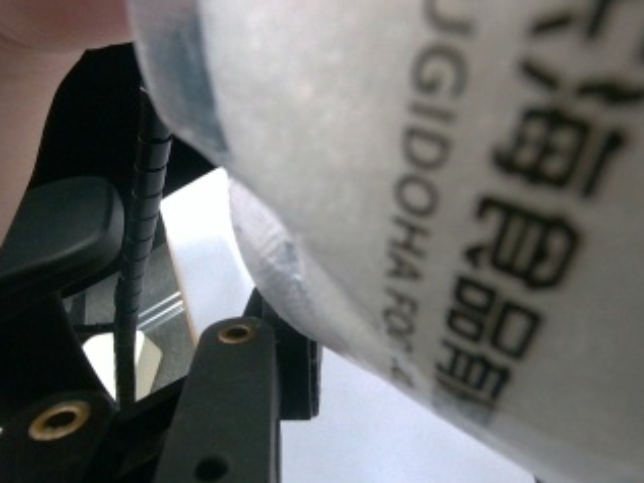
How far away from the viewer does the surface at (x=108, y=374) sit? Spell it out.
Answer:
One hundred eight centimetres.
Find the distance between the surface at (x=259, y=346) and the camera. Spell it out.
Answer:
Eight centimetres.
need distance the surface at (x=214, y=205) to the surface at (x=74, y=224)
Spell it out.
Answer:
Thirteen centimetres.
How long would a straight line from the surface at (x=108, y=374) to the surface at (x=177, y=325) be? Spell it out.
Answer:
Twenty-one centimetres.
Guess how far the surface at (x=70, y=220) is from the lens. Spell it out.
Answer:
Twenty-five centimetres.
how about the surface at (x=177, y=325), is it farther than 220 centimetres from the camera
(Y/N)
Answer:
N.
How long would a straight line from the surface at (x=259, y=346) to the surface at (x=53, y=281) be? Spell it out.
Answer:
Twenty centimetres.
